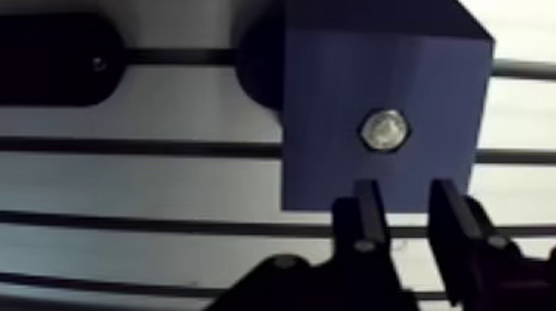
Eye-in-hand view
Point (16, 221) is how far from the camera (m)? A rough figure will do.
about 0.33 m

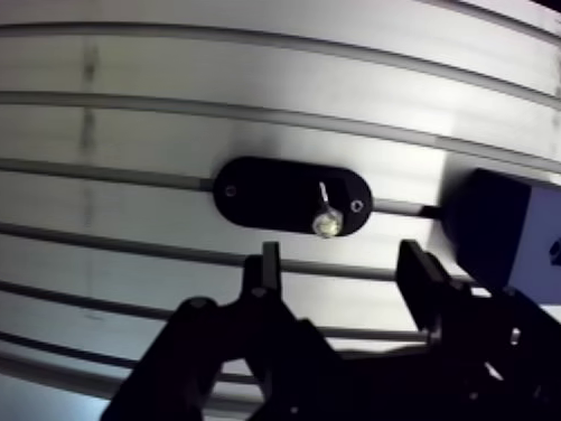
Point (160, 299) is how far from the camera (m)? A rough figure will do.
about 0.30 m

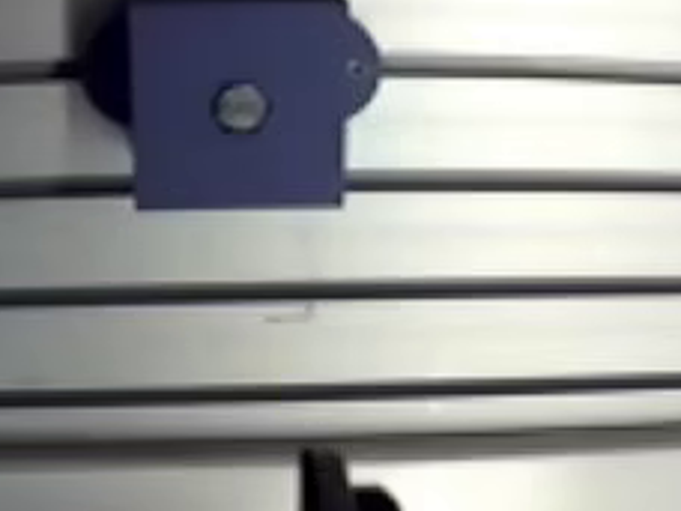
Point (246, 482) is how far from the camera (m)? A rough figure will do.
about 0.52 m

